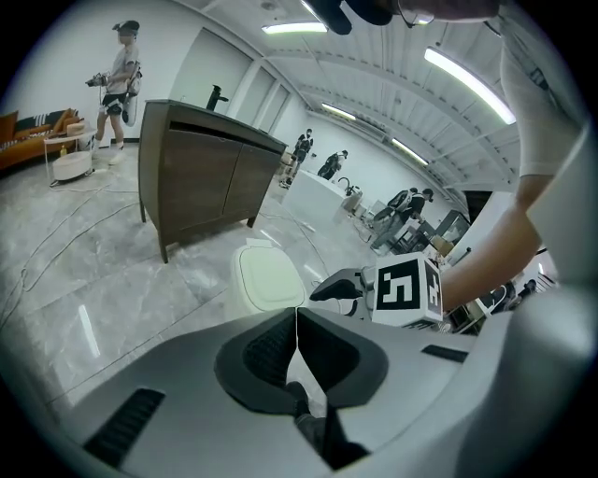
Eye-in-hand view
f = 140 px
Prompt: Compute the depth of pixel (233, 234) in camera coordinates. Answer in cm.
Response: 107.7 centimeters.

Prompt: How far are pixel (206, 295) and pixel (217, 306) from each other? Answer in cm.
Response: 8.4 centimeters.

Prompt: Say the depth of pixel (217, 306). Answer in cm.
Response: 61.8 centimeters.

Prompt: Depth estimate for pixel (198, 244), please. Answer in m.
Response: 0.836 meters.

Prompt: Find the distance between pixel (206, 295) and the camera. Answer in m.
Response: 0.628 meters.

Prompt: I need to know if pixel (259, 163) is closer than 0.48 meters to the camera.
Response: No.

